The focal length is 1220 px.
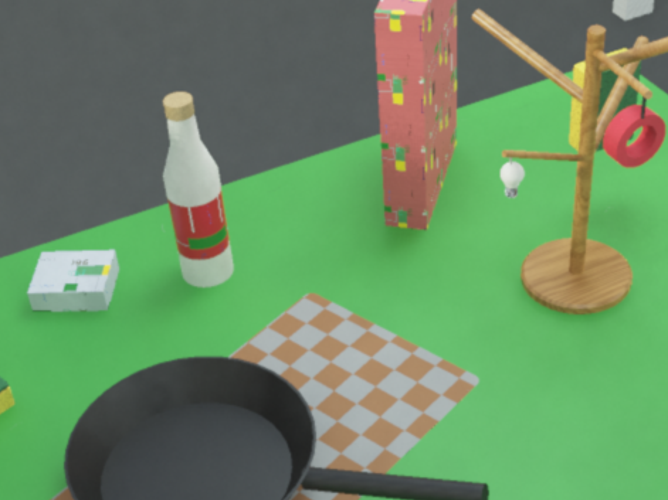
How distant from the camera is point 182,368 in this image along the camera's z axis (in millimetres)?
1236

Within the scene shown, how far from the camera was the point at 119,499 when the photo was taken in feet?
3.770

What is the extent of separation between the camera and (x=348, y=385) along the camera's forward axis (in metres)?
1.253

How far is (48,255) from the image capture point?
1.411 metres

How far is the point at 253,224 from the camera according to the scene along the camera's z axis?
1.479 metres

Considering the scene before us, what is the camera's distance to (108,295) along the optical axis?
1376 mm

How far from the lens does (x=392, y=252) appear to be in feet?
4.655

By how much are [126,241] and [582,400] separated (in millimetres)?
581

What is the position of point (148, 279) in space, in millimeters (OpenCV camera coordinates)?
(-215, 34, 1411)

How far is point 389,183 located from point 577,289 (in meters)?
0.251

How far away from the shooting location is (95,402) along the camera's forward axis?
1196mm

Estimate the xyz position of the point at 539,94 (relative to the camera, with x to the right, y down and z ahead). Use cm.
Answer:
(27.7, -21.0, 166.2)

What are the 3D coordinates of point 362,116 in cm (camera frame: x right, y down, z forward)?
(6.7, -31.7, 292.9)

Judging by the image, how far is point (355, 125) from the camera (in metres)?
2.902
